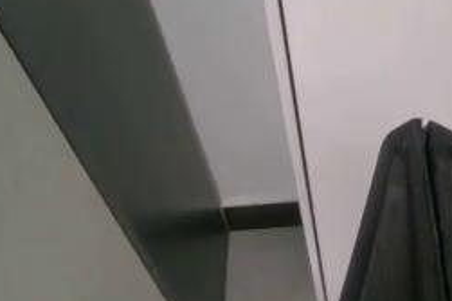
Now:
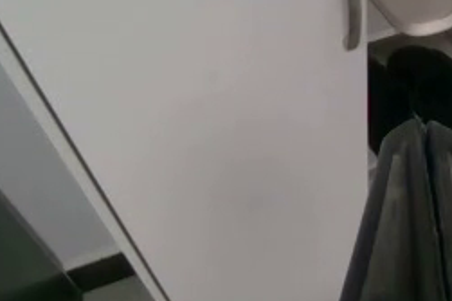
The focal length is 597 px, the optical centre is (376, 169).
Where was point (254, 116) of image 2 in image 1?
out of view
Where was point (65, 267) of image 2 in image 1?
[223, 204]
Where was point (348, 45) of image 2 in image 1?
out of view
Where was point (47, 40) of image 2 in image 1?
out of view
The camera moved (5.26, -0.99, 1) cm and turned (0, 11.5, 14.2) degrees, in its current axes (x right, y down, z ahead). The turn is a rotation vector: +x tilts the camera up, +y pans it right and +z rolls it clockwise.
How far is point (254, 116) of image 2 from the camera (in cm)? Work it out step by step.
Same point in image 1: out of view, so can't triangulate
Estimated depth ~ 45.9 cm
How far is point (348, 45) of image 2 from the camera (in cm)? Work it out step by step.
Same point in image 1: out of view, so can't triangulate
Estimated depth ~ 44.3 cm
